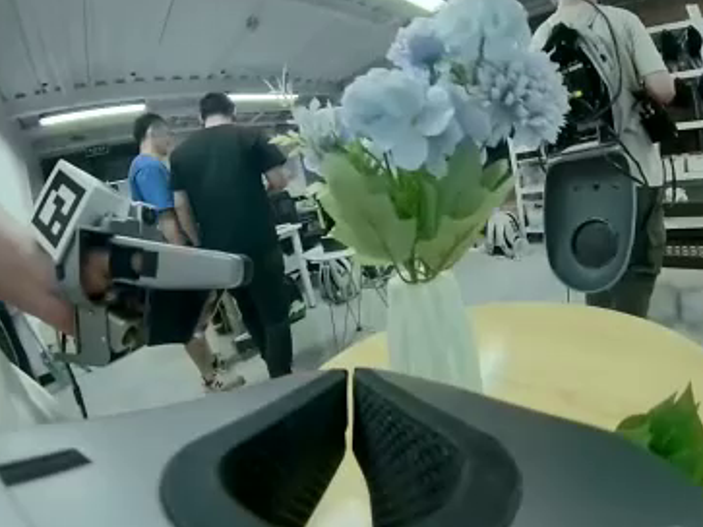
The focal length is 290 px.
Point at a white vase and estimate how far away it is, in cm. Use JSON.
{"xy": [430, 343], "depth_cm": 18.9}
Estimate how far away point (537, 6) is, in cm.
252.2
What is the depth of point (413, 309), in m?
0.194
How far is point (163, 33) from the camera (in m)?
2.248
